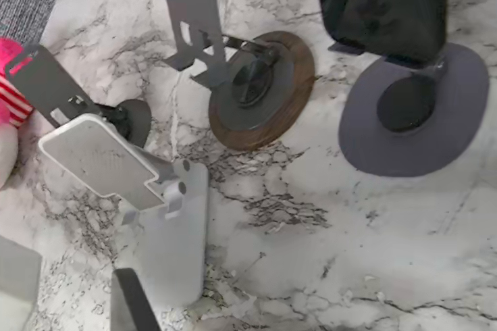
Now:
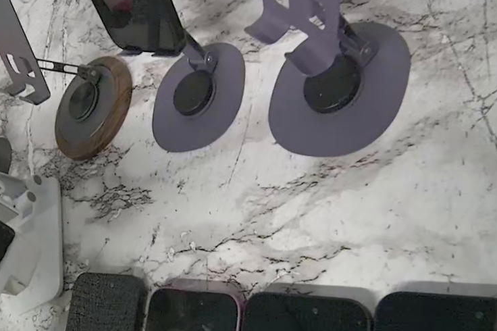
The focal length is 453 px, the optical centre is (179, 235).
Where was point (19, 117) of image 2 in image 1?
[163, 80]
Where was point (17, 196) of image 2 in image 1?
[167, 185]
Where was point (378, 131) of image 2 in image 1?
out of view
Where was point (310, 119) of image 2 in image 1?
out of view
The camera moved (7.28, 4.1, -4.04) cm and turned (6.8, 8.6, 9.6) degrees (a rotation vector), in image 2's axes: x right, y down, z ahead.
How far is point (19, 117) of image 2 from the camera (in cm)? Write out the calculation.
In image 1: (163, 80)
Lens distortion: small, but non-square pixels can throw off triangulation
Depth by eye ~ 49.4 cm
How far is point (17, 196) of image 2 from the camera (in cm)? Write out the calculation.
In image 1: (167, 185)
Lens distortion: small
Without the rotation = (167, 185) rotated by (-6.8, -8.6, -9.6) degrees = (95, 247)
Disparity in x = 95 - 17 = 78 px
Pixels from centre = 95 - 179 = -84 px
Depth = (focal length * move right - pixels from centre * move ahead) / disparity = (453 * 7.28 - (-84) * (-4.04)) / 78 = (3297.84 - 339.36) / 78 = 2958.48 / 78 = 37.9 cm
